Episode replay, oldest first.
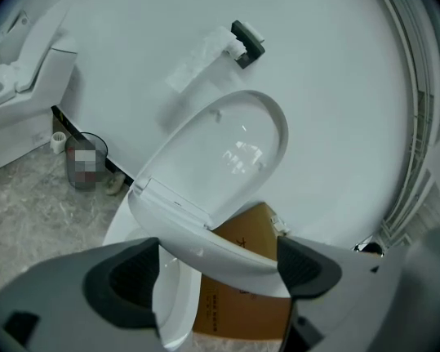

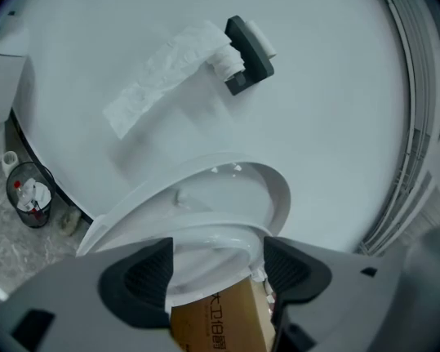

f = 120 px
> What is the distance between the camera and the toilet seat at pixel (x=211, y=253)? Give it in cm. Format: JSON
{"estimate_cm": 30.7}
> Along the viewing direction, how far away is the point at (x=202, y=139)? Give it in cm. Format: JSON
{"estimate_cm": 37.6}
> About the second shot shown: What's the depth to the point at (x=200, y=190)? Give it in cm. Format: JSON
{"estimate_cm": 20.7}
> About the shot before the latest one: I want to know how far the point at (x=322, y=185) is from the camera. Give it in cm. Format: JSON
{"estimate_cm": 78.3}
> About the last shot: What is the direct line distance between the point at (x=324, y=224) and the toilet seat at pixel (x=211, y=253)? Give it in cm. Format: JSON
{"estimate_cm": 94.2}
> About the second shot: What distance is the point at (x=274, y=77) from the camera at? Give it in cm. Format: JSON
{"estimate_cm": 30.4}
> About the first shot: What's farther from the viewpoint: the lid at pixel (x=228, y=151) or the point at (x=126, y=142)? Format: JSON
{"estimate": "point at (x=126, y=142)"}
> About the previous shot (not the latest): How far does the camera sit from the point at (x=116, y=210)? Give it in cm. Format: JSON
{"estimate_cm": 62.8}
